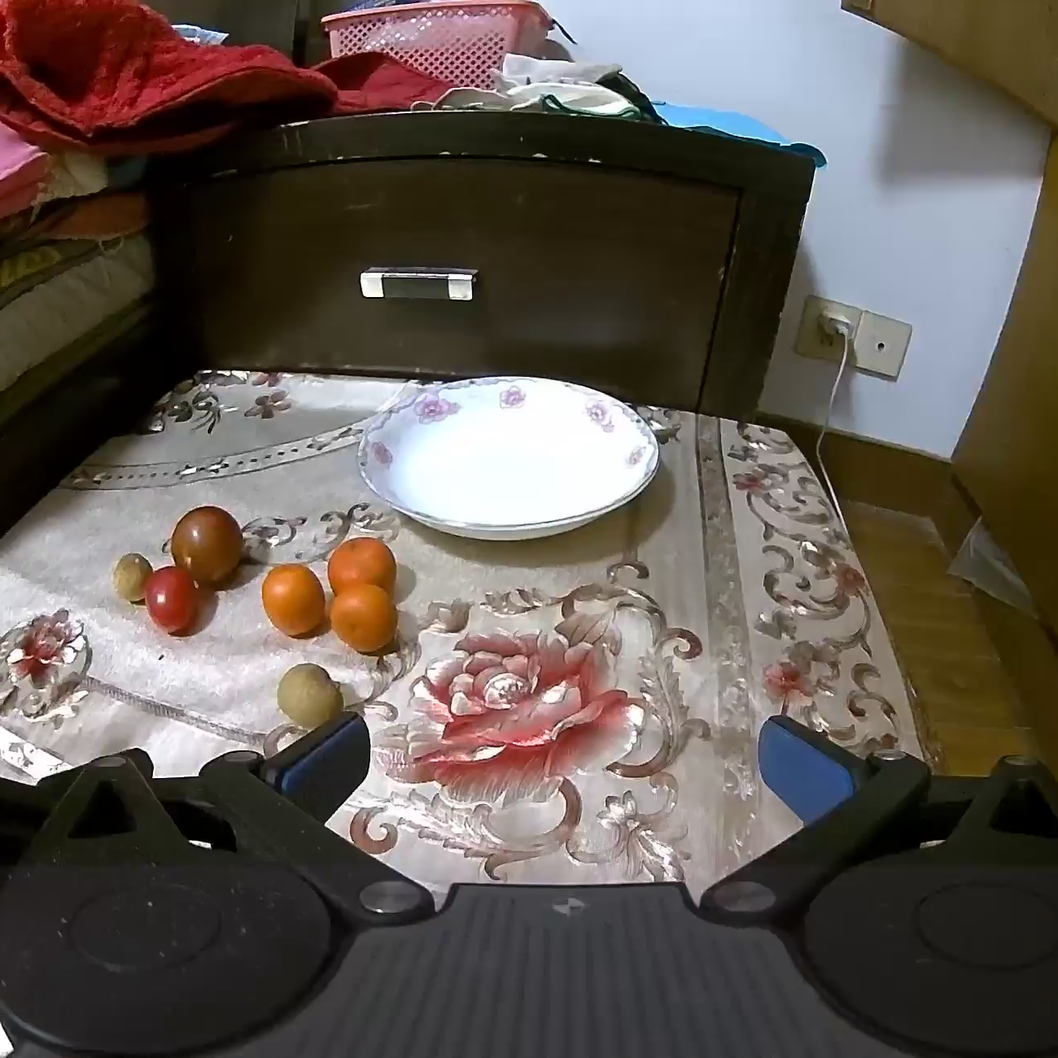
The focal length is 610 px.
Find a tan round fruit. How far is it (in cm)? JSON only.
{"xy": [308, 692], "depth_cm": 22.4}
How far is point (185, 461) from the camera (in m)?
0.379
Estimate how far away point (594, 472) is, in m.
0.377
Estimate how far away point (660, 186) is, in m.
0.351
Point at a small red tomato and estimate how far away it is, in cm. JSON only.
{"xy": [172, 596], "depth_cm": 25.3}
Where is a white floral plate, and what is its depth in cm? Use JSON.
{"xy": [475, 456], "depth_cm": 38.9}
